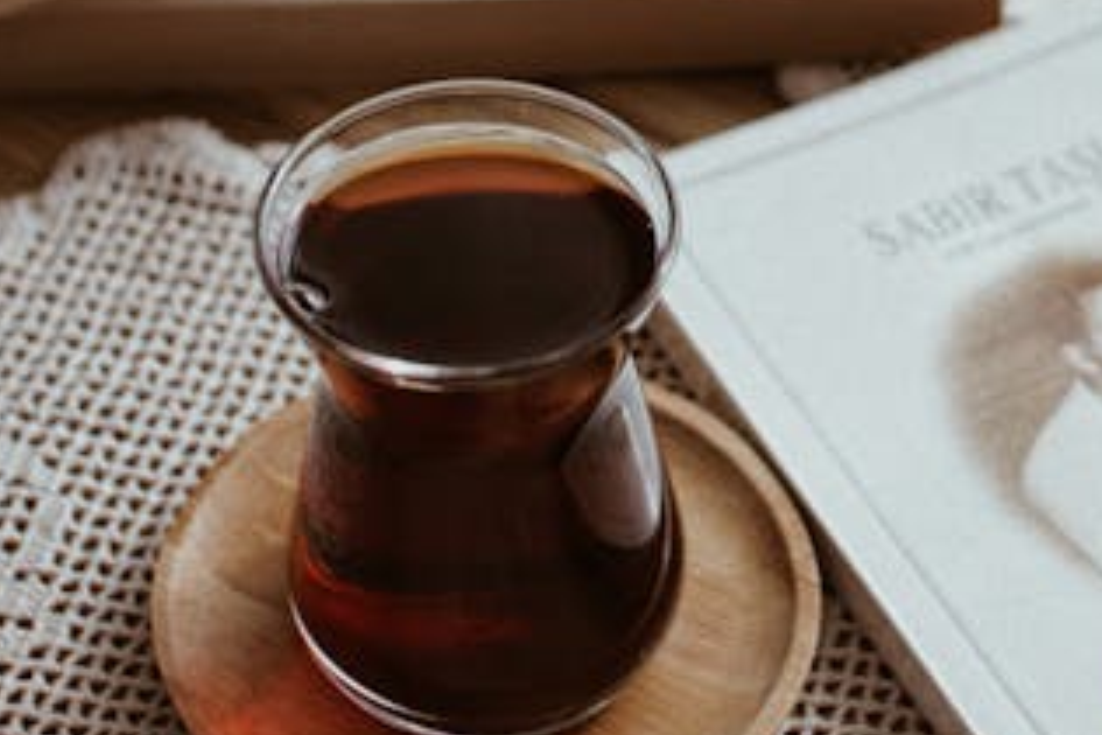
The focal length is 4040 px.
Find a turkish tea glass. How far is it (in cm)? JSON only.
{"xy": [474, 404], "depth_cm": 57.5}
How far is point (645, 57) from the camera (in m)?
0.742
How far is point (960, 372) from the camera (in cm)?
65.9
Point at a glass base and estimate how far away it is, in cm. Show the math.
Location: (432, 722)
Endpoints: (306, 652), (582, 726)
Span in the image = √((582 - 306)² + (726 - 652)²) = 286 px
Physical span ≈ 4.3 cm
Distance from the camera = focal length × physical span / span in the image = 4040 × 4.3 / 286 = 60.7 cm
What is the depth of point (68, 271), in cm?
69.4
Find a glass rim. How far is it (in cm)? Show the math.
Location: (446, 92)
Endpoints: (257, 243), (680, 208)
Span in the image = √((680 - 257)² + (243 - 208)²) = 424 px
Physical span ≈ 6.2 cm
Distance from the camera = focal length × physical span / span in the image = 4040 × 6.2 / 424 = 59.1 cm
